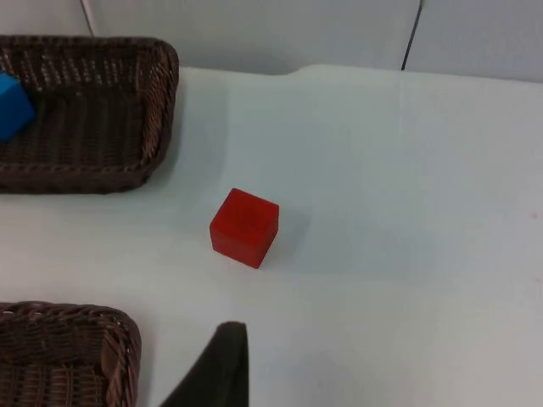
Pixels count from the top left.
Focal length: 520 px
Would a person facing the camera see the blue cube at (x=15, y=108) to the left of the red cube at (x=243, y=228)? No
If the red cube at (x=243, y=228) were exchanged with the blue cube at (x=15, y=108), would the red cube at (x=243, y=228) have to travel rightward in the camera's view? No
In pixel coordinates with the origin at the top-left and y increasing downward, which has the larger y value: the blue cube at (x=15, y=108) or the red cube at (x=243, y=228)? The red cube
